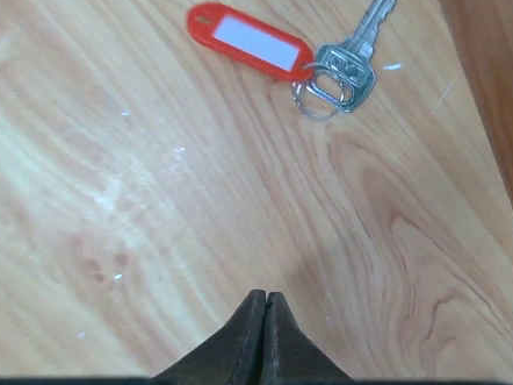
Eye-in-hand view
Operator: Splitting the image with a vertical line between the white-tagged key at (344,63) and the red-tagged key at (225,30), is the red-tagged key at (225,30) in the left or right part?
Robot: left
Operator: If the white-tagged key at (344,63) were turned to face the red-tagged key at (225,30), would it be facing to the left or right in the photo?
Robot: left
